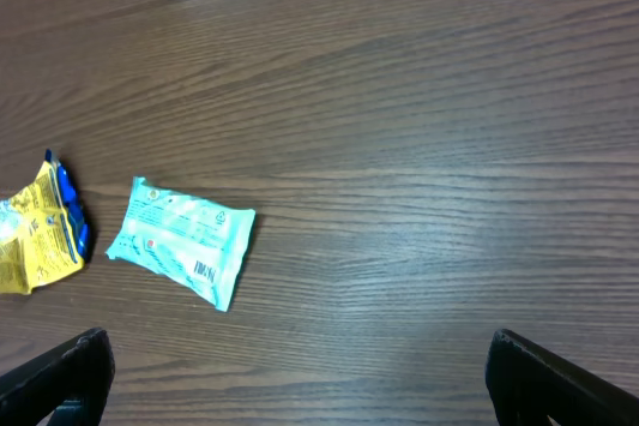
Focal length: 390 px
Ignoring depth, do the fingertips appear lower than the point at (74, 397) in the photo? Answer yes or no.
no

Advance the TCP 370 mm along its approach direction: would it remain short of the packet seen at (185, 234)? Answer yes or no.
no

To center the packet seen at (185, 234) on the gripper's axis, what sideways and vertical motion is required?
left 98 mm; down 89 mm

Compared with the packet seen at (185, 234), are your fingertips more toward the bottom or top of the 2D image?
bottom

